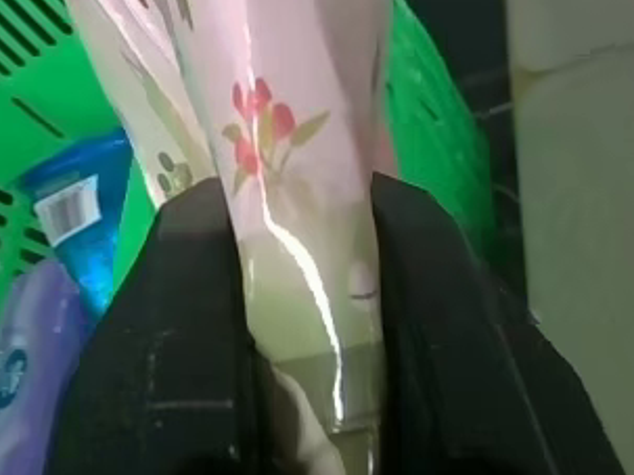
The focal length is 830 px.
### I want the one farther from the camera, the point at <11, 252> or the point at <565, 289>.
I'd go with the point at <11, 252>.

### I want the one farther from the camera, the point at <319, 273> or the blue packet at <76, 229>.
I'd go with the blue packet at <76, 229>.

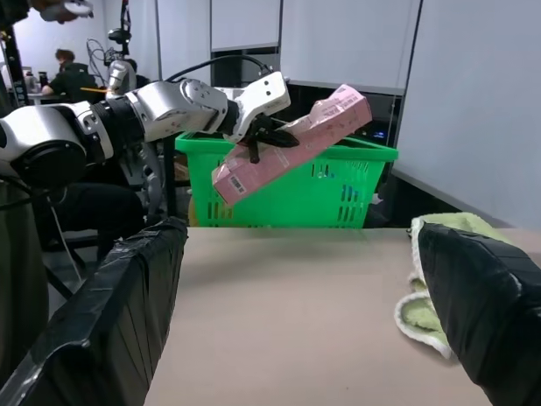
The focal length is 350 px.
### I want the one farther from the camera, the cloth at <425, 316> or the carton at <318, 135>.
I'd go with the carton.

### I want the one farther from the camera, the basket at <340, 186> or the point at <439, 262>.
I'd go with the basket at <340, 186>.

